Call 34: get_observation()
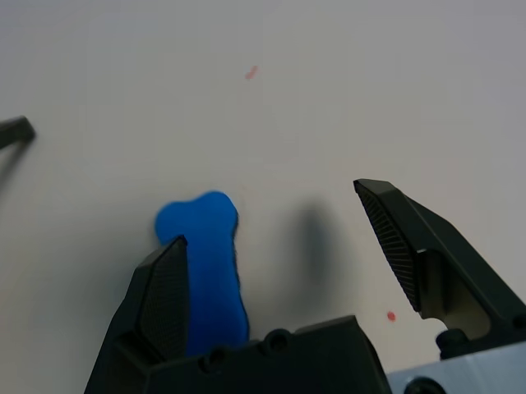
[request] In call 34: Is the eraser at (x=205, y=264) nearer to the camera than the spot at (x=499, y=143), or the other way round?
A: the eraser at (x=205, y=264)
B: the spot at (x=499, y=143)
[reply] A
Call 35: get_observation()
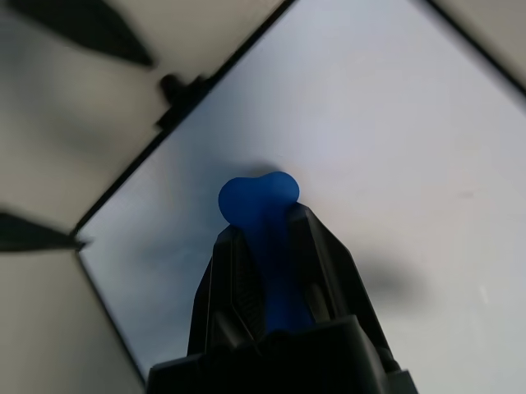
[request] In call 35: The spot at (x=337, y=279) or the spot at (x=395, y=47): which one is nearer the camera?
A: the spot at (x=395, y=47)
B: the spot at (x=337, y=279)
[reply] B
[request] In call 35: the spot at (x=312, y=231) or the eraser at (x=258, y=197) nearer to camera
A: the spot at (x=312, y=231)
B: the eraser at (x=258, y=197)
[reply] A
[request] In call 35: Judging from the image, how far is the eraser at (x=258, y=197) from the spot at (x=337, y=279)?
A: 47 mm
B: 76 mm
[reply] A
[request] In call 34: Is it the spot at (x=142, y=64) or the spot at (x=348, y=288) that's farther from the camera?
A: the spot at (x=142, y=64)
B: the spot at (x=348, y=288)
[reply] A
